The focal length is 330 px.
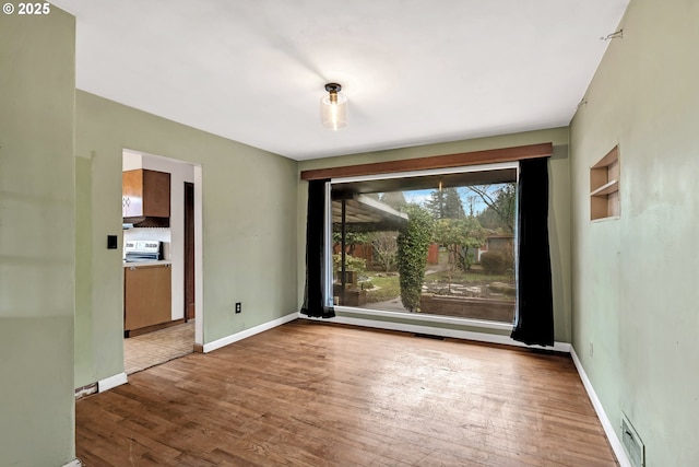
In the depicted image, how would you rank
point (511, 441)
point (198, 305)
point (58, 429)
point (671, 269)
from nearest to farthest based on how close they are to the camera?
point (671, 269)
point (58, 429)
point (511, 441)
point (198, 305)

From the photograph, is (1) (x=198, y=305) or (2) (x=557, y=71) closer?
(2) (x=557, y=71)

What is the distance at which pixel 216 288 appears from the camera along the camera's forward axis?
3.77 metres

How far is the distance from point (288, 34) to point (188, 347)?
344 cm

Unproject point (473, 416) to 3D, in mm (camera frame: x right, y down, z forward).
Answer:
(864, 1271, 2334)

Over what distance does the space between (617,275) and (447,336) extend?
2.45 m

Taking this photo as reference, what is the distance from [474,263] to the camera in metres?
4.09

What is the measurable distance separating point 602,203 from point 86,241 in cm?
390

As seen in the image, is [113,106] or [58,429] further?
[113,106]

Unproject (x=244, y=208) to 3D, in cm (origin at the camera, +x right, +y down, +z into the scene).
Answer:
(-131, -31, 415)

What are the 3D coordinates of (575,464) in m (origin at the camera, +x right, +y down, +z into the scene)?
(1.23, 1.26, 1.83)

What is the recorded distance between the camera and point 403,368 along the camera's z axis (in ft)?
10.4

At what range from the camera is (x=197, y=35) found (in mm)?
1909

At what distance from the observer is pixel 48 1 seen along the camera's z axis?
1.66 m

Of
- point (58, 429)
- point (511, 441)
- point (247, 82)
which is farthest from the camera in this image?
point (247, 82)

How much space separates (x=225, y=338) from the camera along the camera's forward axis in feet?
12.6

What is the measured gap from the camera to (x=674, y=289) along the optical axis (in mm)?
1237

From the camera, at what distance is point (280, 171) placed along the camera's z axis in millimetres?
4734

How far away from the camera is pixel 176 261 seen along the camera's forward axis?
4832mm

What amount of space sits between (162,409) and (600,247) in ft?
10.8

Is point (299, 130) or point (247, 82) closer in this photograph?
point (247, 82)

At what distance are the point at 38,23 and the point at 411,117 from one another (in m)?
2.66

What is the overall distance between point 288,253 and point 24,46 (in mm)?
3588
